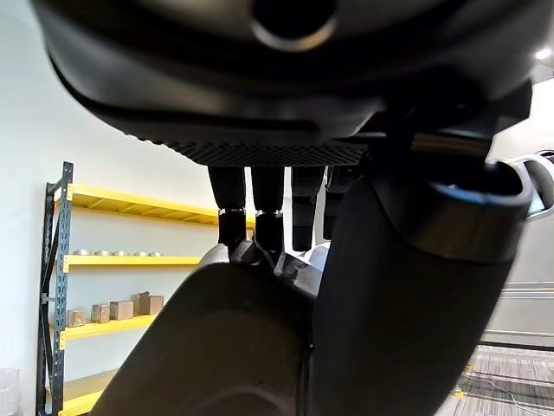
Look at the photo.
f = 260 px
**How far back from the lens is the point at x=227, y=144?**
Its depth is about 74 mm.

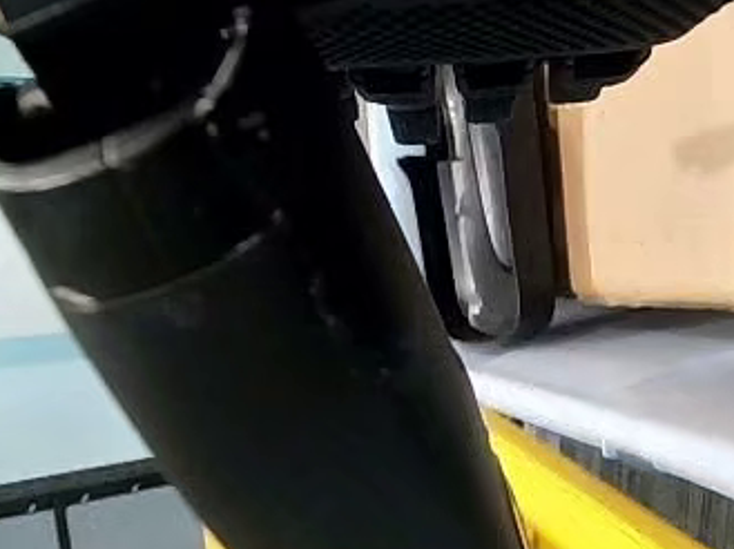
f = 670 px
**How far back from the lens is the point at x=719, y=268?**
Its depth is about 352 mm.

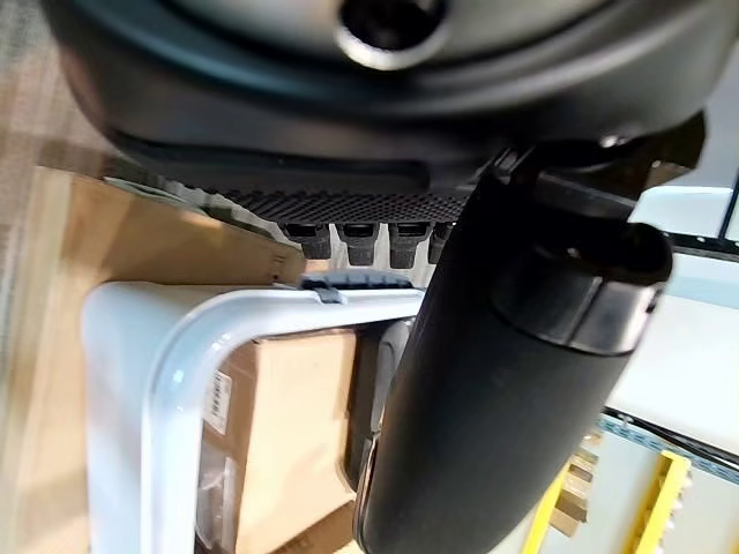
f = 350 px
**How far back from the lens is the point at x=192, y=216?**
Its depth is about 493 mm.

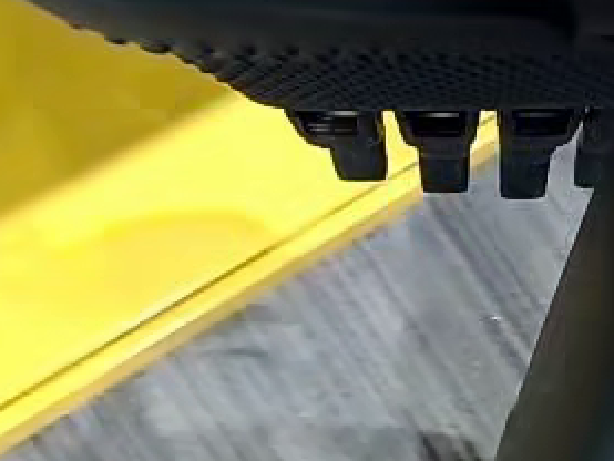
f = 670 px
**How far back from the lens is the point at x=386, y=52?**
Its depth is about 75 mm.

